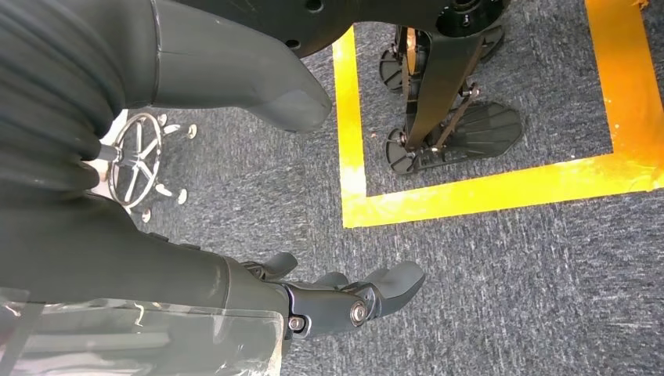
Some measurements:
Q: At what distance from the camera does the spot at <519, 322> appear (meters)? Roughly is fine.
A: From where the picture was taken, the spot at <519, 322> is about 0.59 m away.
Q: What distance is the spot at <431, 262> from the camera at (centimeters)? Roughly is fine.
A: Seen from the camera, the spot at <431, 262> lies at a depth of 70 cm.
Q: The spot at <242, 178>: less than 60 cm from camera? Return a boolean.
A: false
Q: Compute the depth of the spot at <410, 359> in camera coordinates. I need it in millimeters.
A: The depth of the spot at <410, 359> is 686 mm.
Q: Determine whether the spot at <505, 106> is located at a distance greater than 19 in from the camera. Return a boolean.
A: true
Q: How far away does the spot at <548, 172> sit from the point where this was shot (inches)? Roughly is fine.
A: The camera is separated from the spot at <548, 172> by 24 in.
